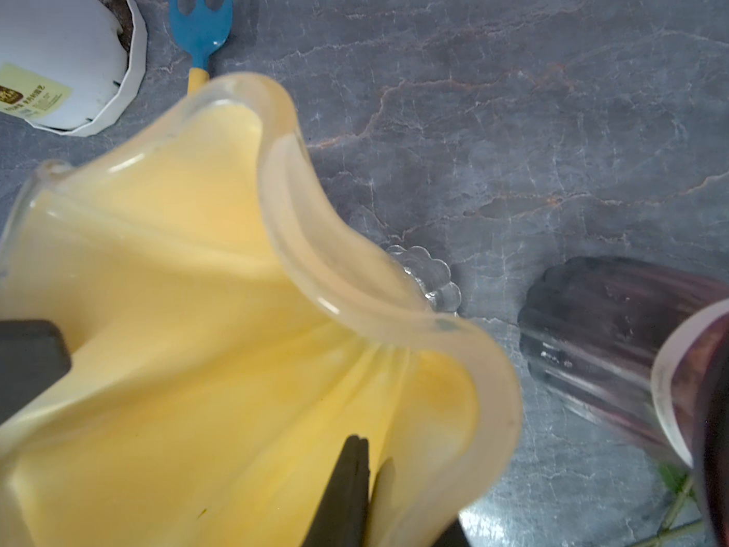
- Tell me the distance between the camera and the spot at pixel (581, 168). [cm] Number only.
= 26.4
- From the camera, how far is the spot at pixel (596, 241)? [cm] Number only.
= 26.1
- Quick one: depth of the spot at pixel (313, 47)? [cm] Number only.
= 31.8
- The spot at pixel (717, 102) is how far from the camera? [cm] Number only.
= 24.2
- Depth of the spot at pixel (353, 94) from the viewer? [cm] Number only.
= 30.8
